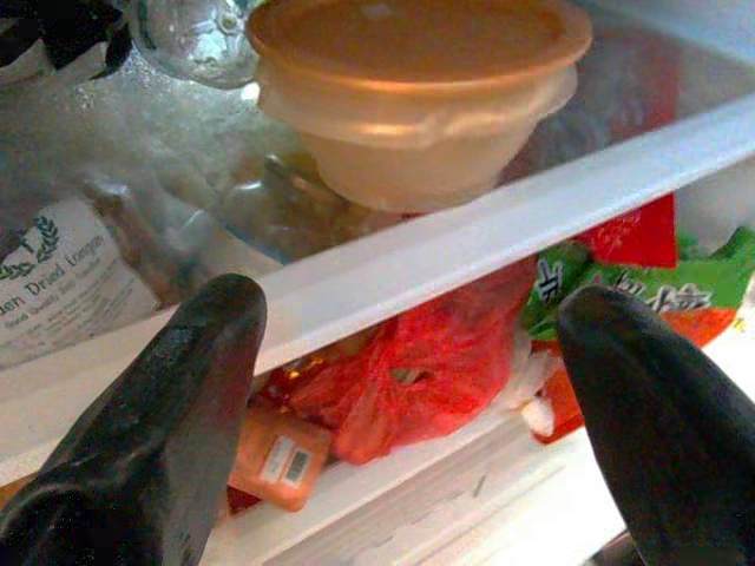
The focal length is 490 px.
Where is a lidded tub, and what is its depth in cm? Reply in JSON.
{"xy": [419, 94], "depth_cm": 14.3}
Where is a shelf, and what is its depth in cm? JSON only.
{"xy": [509, 230], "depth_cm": 19.5}
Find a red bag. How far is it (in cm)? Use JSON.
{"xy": [401, 367], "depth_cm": 31.2}
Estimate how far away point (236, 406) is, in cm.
8.3
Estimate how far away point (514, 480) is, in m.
0.60
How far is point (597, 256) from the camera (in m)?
0.32
